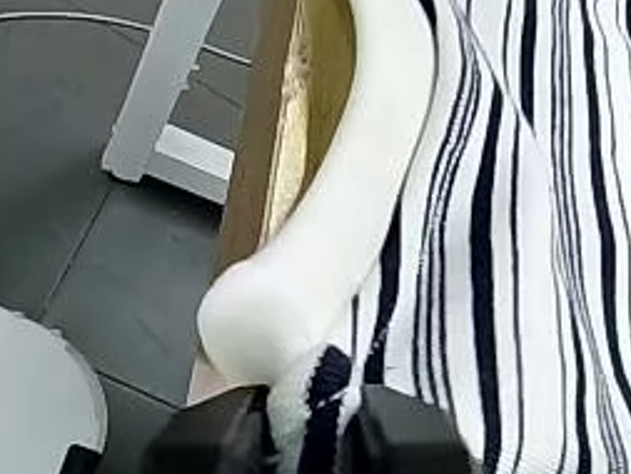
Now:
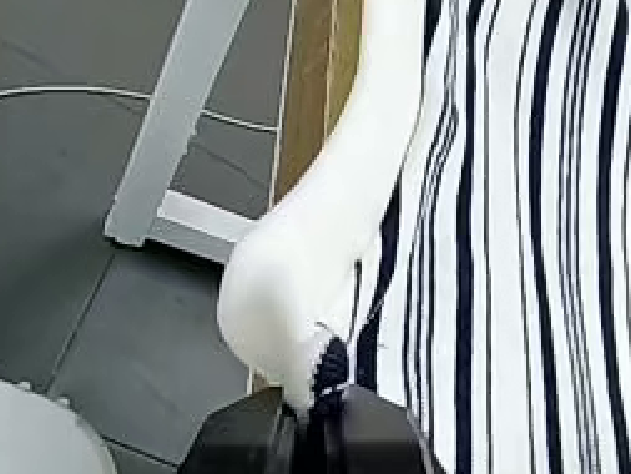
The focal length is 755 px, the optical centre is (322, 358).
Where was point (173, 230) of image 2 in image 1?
[171, 167]
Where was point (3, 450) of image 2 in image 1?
out of view
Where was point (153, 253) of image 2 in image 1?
[151, 188]
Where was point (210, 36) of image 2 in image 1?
out of view
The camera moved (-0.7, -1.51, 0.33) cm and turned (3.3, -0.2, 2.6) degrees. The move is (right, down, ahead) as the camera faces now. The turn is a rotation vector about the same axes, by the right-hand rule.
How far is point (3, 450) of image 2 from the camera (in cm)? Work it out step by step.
In image 1: out of view, so can't triangulate
Estimated depth ≈ 60.4 cm
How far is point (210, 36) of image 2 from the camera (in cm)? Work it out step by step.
In image 1: out of view, so can't triangulate
Estimated depth ≈ 66.9 cm
